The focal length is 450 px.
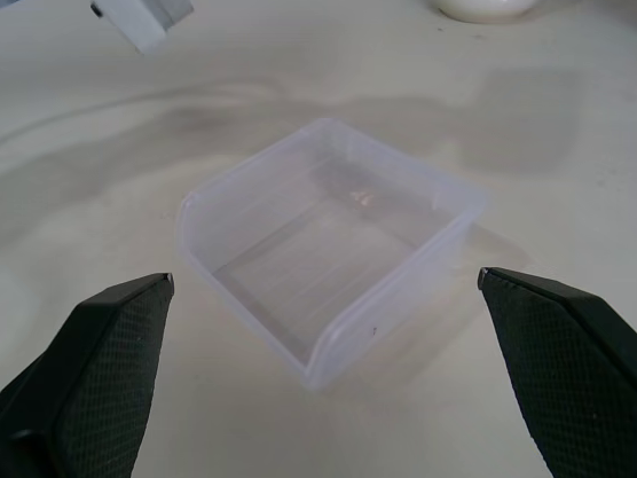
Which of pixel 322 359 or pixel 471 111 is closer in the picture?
pixel 322 359

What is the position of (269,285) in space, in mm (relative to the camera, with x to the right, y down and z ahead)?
(-24, 22, 217)

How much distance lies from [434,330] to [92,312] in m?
0.15

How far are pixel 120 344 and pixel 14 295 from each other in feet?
0.66

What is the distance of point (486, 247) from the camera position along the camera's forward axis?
224 millimetres

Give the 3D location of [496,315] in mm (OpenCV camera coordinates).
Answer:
(38, 16, 98)

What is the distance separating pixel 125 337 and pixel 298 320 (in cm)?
13.0

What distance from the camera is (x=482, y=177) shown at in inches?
10.32

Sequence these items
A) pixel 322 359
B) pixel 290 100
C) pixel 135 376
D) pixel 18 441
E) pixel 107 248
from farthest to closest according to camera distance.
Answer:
1. pixel 290 100
2. pixel 107 248
3. pixel 322 359
4. pixel 135 376
5. pixel 18 441

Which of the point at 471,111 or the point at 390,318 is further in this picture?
the point at 471,111

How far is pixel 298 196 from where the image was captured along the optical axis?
262 mm

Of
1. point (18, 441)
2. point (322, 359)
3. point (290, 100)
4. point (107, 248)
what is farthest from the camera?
point (290, 100)

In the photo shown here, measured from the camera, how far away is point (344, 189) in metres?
0.26

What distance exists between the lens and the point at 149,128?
0.33 meters

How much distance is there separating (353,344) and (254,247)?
3.07 inches

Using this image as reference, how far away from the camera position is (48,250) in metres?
0.25

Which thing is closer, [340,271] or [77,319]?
[77,319]

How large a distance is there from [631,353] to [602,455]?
1.5cm

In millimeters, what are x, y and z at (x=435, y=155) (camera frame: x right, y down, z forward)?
(71, -51, 279)

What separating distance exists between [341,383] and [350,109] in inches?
8.21

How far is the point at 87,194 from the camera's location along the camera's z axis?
0.28 m

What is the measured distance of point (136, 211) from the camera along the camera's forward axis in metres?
0.26

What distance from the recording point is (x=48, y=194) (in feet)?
0.93
